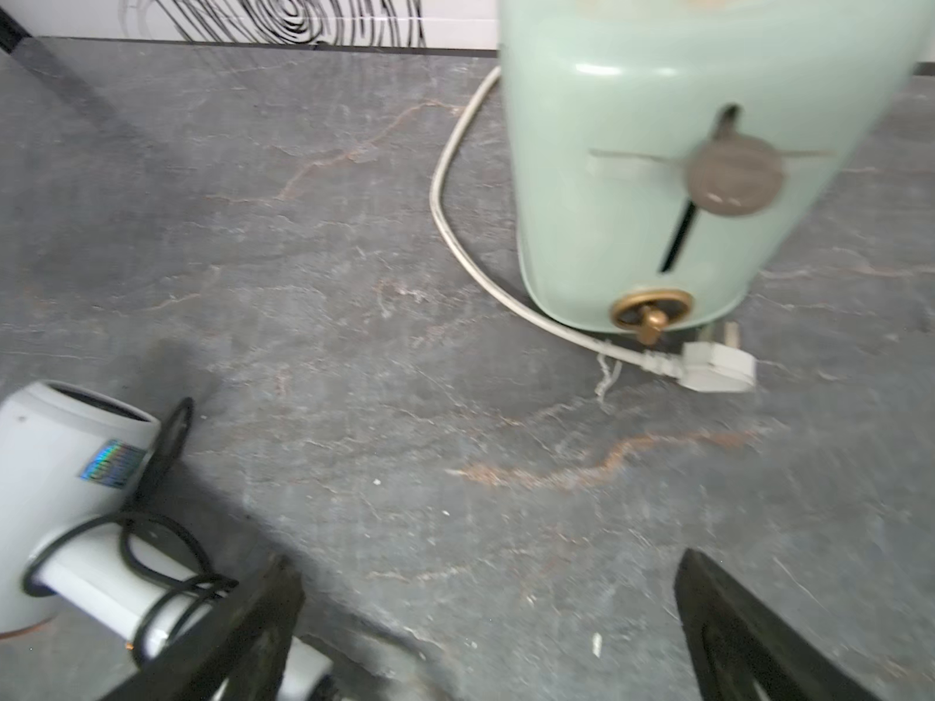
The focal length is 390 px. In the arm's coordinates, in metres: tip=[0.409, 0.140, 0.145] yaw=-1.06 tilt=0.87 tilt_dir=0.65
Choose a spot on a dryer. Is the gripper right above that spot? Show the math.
Dryer: pixel (31, 474)
Spot straight below the gripper: (528, 545)
Offset right in the picture ≈ -0.251 m
Offset up in the picture ≈ 0.029 m
Picture right, in the arm's axes = (cos(yaw), sin(yaw)) = (cos(-1.06), sin(-1.06)) = (0.489, -0.872)
Picture up, in the arm's axes = (-sin(yaw), cos(yaw)) = (0.872, 0.489)
Move = offset right × picture right + offset up × picture up = -0.251 × (0.489, -0.872) + 0.029 × (0.872, 0.489) = (-0.097, 0.233) m
Goal = tip + move = (0.409, 0.140) + (-0.097, 0.233) = (0.312, 0.373) m
Distance to move = √((-0.097)² + 0.233²) = 0.252 m
Lined up (within 0.02 m)? 0.252 ≥ 0.02, so no
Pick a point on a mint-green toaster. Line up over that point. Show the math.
Mint-green toaster: pixel (667, 182)
Spot straight below the gripper: (528, 545)
Offset right in the picture ≈ 0.058 m
Offset up in the picture ≈ 0.107 m
Picture right, in the arm's axes = (cos(yaw), sin(yaw)) = (cos(-1.06), sin(-1.06)) = (0.489, -0.872)
Picture up, in the arm's axes = (-sin(yaw), cos(yaw)) = (0.872, 0.489)
Move = offset right × picture right + offset up × picture up = 0.058 × (0.489, -0.872) + 0.107 × (0.872, 0.489) = (0.122, 0.002) m
Goal = tip + move = (0.409, 0.140) + (0.122, 0.002) = (0.531, 0.142) m
Distance to move = √(0.122² + 0.002²) = 0.122 m
Lined up already (within 0.02 m)? 0.122 ≥ 0.02, so no
